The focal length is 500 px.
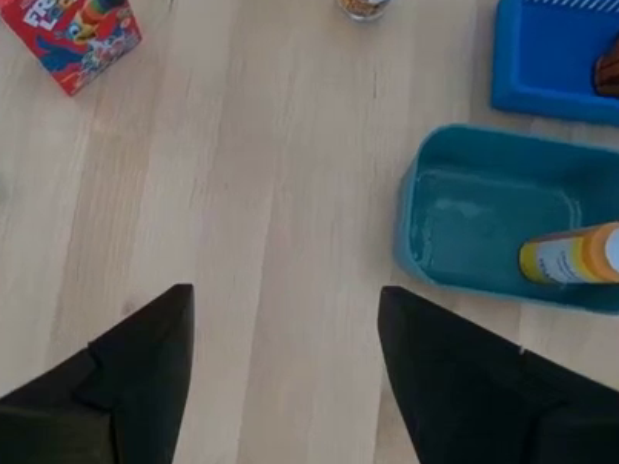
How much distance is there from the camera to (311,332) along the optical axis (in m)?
0.358

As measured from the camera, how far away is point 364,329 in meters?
0.364

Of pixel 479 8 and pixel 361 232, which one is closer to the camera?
pixel 361 232

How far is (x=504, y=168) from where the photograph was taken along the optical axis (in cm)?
37.5

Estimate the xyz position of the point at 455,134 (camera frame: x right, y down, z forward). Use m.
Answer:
(0.092, -0.063, 0.335)

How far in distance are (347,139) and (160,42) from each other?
0.162 metres

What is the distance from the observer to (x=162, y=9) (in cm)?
37.5

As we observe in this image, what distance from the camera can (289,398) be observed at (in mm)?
350

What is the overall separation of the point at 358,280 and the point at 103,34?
0.813 ft

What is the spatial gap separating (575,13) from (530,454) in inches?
17.48

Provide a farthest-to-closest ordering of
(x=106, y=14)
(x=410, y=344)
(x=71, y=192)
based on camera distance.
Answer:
(x=71, y=192), (x=106, y=14), (x=410, y=344)

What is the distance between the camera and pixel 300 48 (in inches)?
15.19

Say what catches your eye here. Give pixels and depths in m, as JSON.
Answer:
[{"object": "orange bottle", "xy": [593, 258], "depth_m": 0.312}, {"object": "teal bin", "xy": [478, 203], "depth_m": 0.385}]

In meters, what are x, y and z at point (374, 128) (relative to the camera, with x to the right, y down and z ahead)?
(0.047, -0.078, 0.385)

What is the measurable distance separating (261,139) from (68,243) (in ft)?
0.528

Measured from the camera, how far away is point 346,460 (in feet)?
1.148

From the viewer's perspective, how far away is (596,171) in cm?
36.1

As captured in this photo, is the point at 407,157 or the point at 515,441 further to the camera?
the point at 407,157
